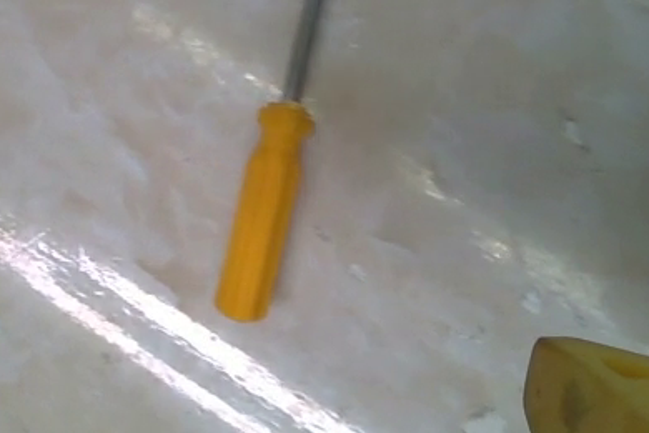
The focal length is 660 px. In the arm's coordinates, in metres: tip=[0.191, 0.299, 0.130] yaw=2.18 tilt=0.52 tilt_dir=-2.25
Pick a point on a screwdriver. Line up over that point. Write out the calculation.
Screwdriver: pixel (272, 174)
Spot straight below the gripper: (311, 250)
Gap right in the picture: about -0.012 m
Gap up in the picture: about 0.025 m
Picture right, in the arm's axes = (cos(yaw), sin(yaw)) = (cos(2.18), sin(2.18)) = (-0.572, 0.820)
Picture up, in the arm's axes = (-sin(yaw), cos(yaw)) = (-0.820, -0.572)
Move = gap right * picture right + gap up * picture up = -0.012 * (-0.572, 0.820) + 0.025 * (-0.820, -0.572) = (-0.014, -0.024) m
Target = tip + move = (0.191, 0.299) + (-0.014, -0.024) = (0.177, 0.275) m
Distance to move = sqrt((-0.014)^2 + (-0.024)^2) = 0.028 m
Lined up before moving (within 0.02 m)? 0.028 >= 0.02, so no
